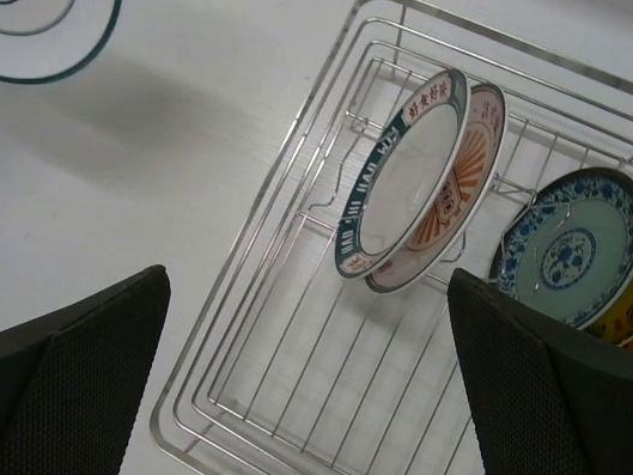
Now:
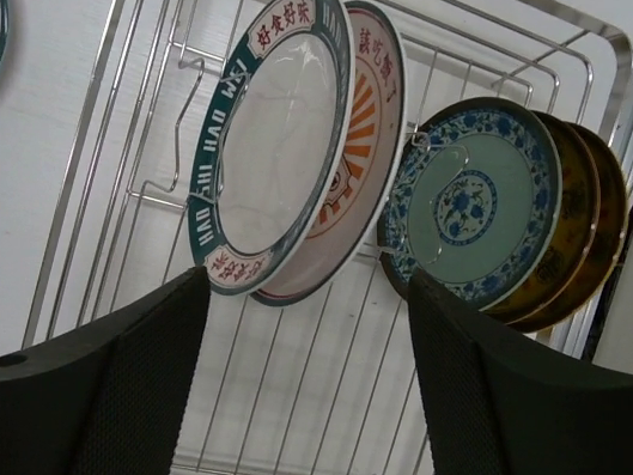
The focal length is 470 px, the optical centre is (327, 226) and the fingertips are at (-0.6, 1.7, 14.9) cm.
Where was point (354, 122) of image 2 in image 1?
[471, 164]
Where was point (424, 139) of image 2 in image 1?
[538, 204]
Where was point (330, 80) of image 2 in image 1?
[452, 133]
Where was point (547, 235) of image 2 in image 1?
[630, 272]
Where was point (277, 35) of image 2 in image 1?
[423, 108]
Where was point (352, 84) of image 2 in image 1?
[462, 130]
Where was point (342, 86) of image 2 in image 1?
[457, 134]
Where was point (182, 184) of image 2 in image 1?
[335, 216]
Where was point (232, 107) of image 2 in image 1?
[382, 160]
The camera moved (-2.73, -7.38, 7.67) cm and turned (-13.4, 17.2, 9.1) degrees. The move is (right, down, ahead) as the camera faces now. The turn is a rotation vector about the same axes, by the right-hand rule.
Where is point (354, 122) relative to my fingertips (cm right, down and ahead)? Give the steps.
Same point in image 1: (471, 164)
Lens distortion: small
With the camera's turn undone = (471, 164) rotated by (13.4, -17.2, -9.1) degrees = (309, 40)
Disparity in y = 40 - 122 = -82 px
Pixels from centre = 40 - 226 = -186 px
Depth = (focal length · move down - pixels from centre · move ahead) / disparity = (470 · (-7.38) - (-186) · 7.67) / (-82) = (-3468.6 - (-1426.62)) / (-82) = -2041.98 / (-82) = 24.9 cm
Right of the camera = (x - centre x) · depth / focal length = (354 - 327) · 24.9 / 470 = 1.4 cm
Down from the camera = (y - centre y) · depth / focal length = (122 - 226) · 24.9 / 470 = -5.5 cm
From the fingertips = (right, down, depth) - fingertips = (1.4, -5.5, 24.9) - (-0.6, 1.7, 14.9) = (2.0, -7.2, 10.0) cm
Is that point where the fingertips would close? no
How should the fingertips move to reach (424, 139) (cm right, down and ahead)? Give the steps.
Same point in image 1: (538, 204)
Lens distortion: small
With the camera's turn undone = (538, 204) rotated by (13.4, -17.2, -9.1) degrees = (376, 75)
Disparity in y = 75 - 139 = -64 px
Pixels from centre = 75 - 226 = -151 px
Depth = (focal length · move down - pixels from centre · move ahead) / disparity = (470 · (-7.38) - (-151) · 7.67) / (-64) = (-3468.6 - (-1158.17)) / (-64) = -2310.43 / (-64) = 36.1 cm
Right of the camera = (x - centre x) · depth / focal length = (424 - 327) · 36.1 / 470 = 7.5 cm
Down from the camera = (y - centre y) · depth / focal length = (139 - 226) · 36.1 / 470 = -6.7 cm
From the fingertips = (right, down, depth) - fingertips = (7.5, -6.7, 36.1) - (-0.6, 1.7, 14.9) = (8.1, -8.4, 21.2) cm
Is that point where the fingertips would close? no
